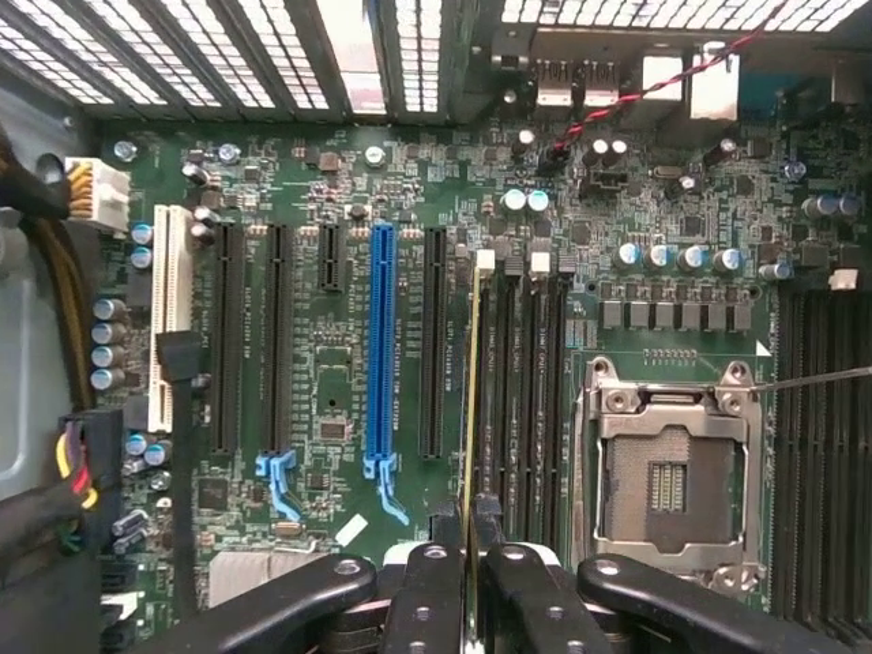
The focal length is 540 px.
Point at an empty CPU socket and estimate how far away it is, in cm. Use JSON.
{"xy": [671, 477], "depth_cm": 21.5}
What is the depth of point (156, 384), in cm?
20.0
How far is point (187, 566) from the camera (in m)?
0.21
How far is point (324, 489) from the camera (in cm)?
21.5
